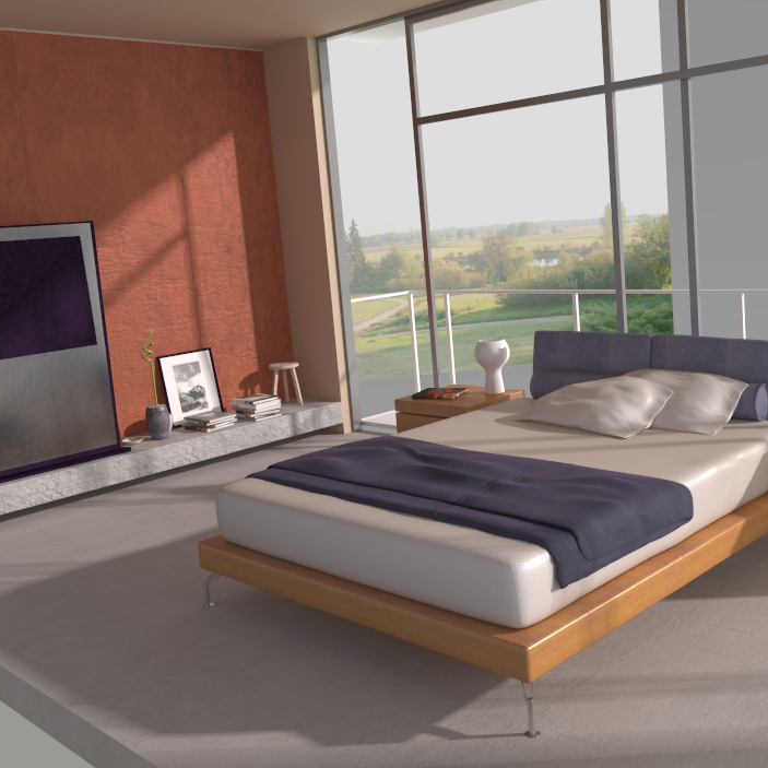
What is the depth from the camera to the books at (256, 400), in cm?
753.9
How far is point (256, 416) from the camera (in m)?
7.55
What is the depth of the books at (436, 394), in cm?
624.2
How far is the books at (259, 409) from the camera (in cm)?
754.4
